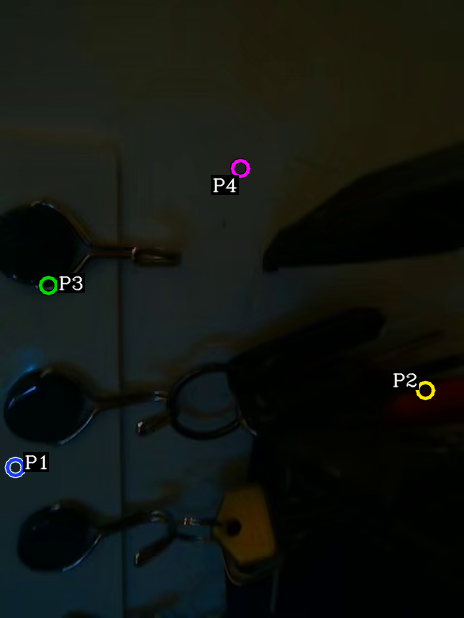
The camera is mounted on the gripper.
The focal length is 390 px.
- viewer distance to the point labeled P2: 3.9 inches
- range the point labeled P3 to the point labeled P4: 2.1 inches
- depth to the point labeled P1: 4.0 inches
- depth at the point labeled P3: 3.5 inches
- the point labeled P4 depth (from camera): 3.8 inches
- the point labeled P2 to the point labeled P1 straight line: 4.2 inches
